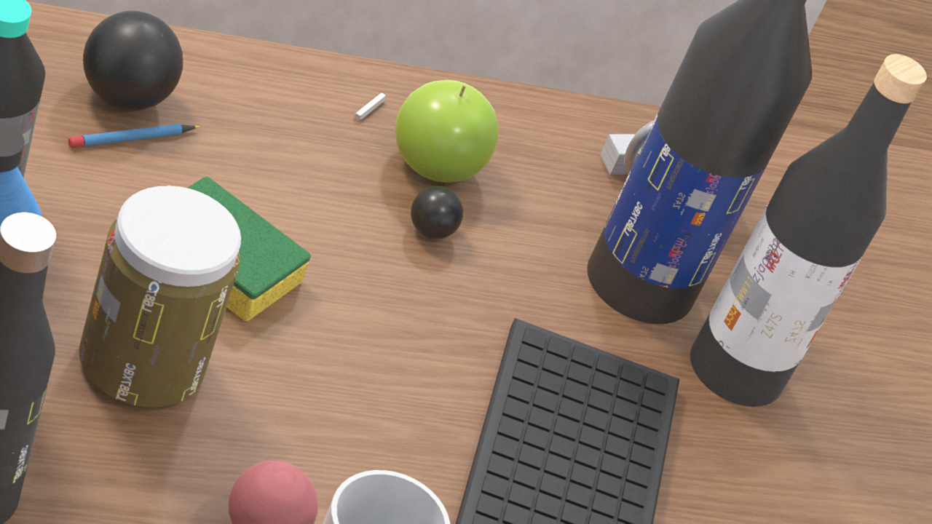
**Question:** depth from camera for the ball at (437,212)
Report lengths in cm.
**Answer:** 161 centimeters

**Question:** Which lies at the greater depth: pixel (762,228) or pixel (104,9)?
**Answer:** Pixel (104,9)

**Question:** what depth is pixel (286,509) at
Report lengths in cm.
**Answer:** 134 centimeters

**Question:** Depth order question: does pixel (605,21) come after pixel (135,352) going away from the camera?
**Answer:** Yep

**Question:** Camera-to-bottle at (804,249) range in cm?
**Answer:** 150 centimeters

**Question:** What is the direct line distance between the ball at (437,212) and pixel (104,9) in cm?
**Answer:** 67 centimeters

